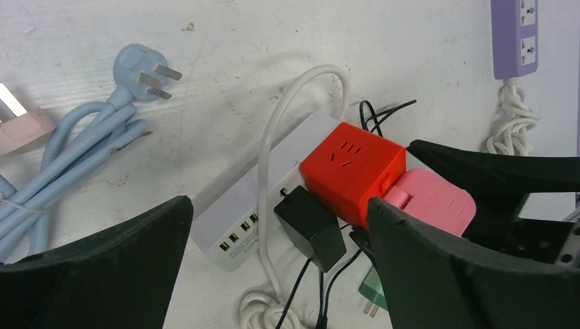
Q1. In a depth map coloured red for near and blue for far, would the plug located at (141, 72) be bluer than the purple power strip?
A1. no

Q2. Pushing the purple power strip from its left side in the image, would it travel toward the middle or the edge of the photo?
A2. the edge

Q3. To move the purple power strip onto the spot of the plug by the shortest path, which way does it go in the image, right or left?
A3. left

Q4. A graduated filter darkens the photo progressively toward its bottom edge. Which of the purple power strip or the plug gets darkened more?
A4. the plug

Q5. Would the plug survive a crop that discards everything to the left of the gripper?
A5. no

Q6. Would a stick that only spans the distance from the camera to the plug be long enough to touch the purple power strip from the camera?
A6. no

